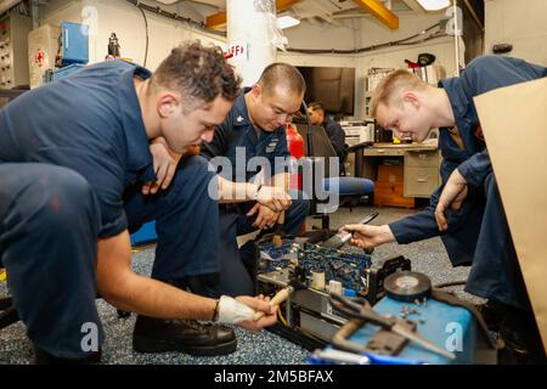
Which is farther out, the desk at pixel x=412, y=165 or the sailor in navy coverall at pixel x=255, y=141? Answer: The desk.
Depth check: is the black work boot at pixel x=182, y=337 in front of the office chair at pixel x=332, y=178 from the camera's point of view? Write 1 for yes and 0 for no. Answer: 1
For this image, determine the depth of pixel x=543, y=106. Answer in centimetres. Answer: About 148.4 centimetres.
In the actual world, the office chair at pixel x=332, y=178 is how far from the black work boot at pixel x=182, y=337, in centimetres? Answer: About 157.5 centimetres.
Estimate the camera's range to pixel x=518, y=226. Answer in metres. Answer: About 1.497 metres.
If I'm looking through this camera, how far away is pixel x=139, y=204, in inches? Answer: About 68.3 inches.
